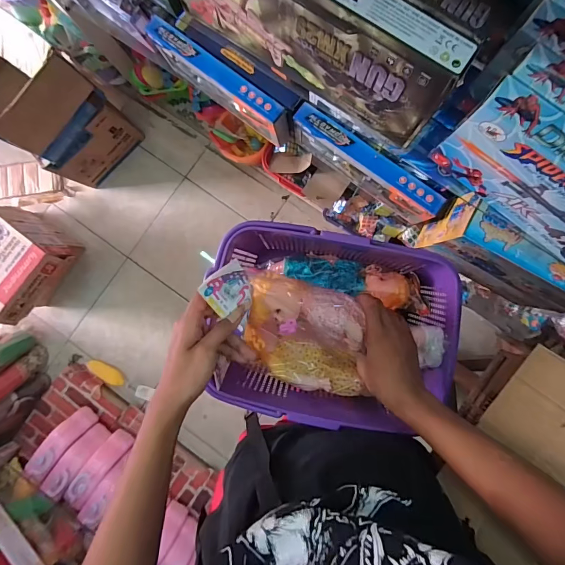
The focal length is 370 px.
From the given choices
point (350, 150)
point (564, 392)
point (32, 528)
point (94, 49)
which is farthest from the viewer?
point (32, 528)

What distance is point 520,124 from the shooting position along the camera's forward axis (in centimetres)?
37.6

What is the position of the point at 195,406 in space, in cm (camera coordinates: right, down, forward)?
(-31.8, 44.5, 146.4)

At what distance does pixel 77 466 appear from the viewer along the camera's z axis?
4.247 ft

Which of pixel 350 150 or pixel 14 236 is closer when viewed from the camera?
pixel 350 150

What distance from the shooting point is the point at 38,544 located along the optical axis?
130.1 centimetres

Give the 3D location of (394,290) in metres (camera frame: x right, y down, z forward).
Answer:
(0.207, 0.009, 0.675)

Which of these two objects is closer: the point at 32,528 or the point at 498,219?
the point at 498,219

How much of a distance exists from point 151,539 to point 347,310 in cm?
34.3

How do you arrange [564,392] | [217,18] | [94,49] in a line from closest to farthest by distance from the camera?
[564,392]
[217,18]
[94,49]

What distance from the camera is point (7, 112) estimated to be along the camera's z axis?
0.92m

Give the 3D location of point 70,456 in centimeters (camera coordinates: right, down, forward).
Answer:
(-66.8, 53.6, 128.7)

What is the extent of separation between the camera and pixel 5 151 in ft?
4.75

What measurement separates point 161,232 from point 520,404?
1.31 meters

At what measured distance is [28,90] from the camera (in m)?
0.93

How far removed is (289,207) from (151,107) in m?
0.69

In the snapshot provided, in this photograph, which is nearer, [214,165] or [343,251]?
[343,251]

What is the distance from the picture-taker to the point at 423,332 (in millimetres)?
593

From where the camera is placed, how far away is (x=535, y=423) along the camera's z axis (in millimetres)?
483

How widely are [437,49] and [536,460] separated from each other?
1.646 feet

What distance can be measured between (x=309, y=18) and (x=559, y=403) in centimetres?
57.4

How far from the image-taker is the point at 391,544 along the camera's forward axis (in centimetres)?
31.1

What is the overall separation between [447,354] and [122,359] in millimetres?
1262
